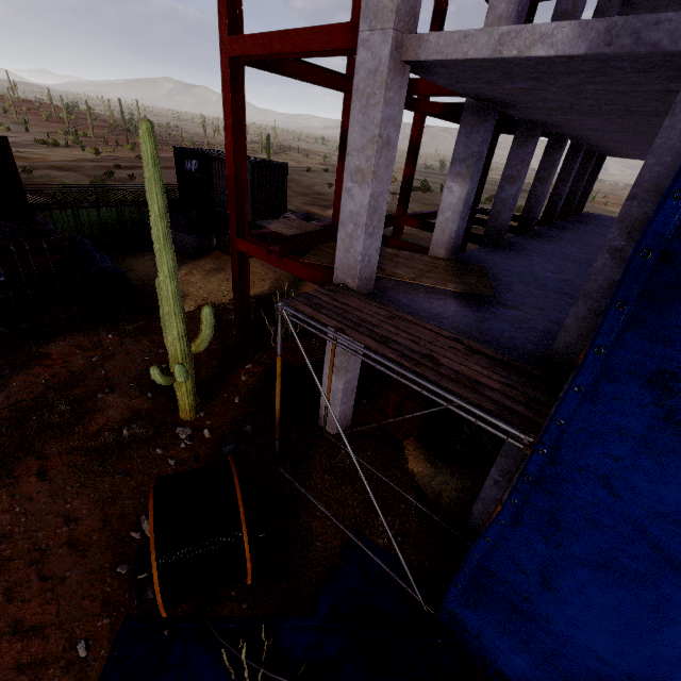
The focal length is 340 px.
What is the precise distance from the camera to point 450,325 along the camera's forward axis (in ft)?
19.9

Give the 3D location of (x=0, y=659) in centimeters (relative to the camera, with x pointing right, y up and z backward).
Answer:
(-452, -424, -453)

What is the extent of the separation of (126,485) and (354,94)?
829 cm

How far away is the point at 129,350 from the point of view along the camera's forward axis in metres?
10.7

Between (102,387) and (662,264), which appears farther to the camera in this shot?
(102,387)

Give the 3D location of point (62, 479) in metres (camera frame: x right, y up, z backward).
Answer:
(-5.51, -2.75, -6.74)

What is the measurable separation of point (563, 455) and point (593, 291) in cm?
213

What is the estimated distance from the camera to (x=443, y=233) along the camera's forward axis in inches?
362

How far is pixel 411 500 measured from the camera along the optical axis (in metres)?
7.17

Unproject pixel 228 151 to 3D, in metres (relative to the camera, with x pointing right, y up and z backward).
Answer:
(-2.64, 4.44, -8.00)

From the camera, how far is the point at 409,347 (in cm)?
471

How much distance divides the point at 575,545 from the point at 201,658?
5.08 m

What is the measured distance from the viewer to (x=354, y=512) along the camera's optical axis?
6844 mm

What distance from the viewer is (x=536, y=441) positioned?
11.2 feet

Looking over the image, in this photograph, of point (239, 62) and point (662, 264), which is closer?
point (662, 264)

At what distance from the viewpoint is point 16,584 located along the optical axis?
5.25m

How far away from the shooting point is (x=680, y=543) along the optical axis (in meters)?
2.81

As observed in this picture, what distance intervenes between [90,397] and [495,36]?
35.4 feet

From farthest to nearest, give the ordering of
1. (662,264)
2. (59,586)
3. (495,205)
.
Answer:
(495,205)
(59,586)
(662,264)

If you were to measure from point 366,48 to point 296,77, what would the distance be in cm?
421

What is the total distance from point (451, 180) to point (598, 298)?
5748 millimetres

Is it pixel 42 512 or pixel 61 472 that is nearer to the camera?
pixel 42 512

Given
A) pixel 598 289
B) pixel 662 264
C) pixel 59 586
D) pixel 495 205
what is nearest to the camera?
pixel 662 264
